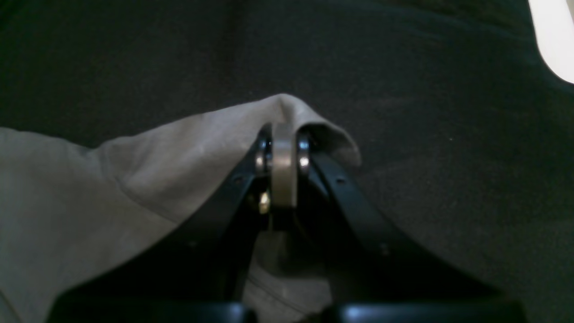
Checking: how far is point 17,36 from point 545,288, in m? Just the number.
0.477
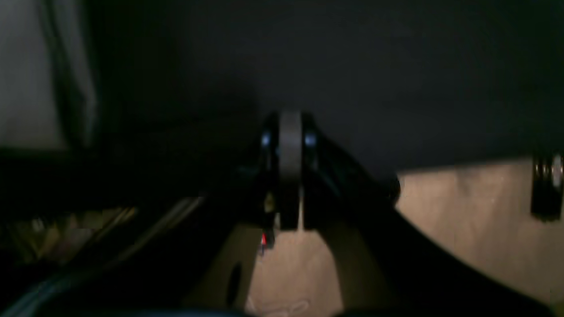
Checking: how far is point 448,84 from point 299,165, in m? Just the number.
0.136
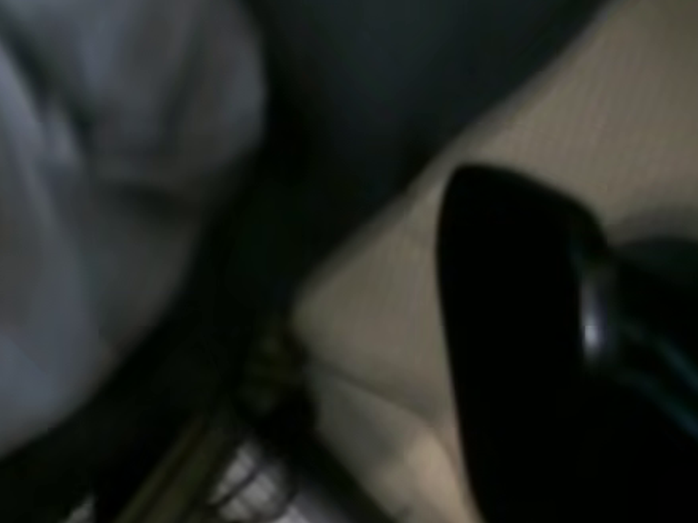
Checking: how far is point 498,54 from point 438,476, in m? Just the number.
0.078
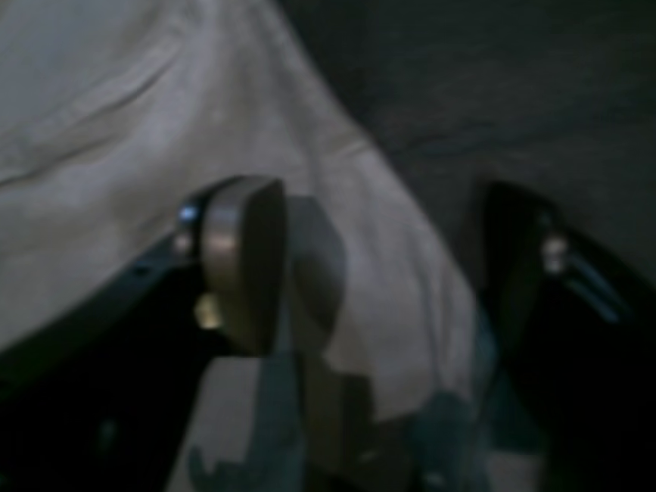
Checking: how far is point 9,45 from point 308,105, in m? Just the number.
0.134
